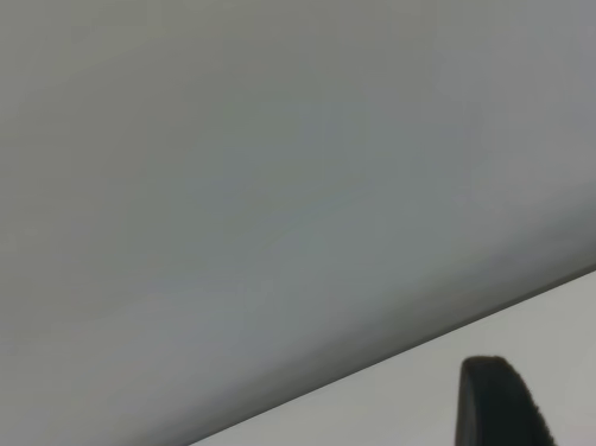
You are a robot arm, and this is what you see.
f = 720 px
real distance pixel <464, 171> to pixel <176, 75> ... 22.7 cm
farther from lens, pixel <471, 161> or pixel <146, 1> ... Pixel <471, 161>
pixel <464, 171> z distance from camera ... 53.6 cm
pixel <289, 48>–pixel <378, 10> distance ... 5.7 cm
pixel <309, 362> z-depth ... 62.1 cm
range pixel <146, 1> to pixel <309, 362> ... 34.2 cm
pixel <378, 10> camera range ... 43.4 cm
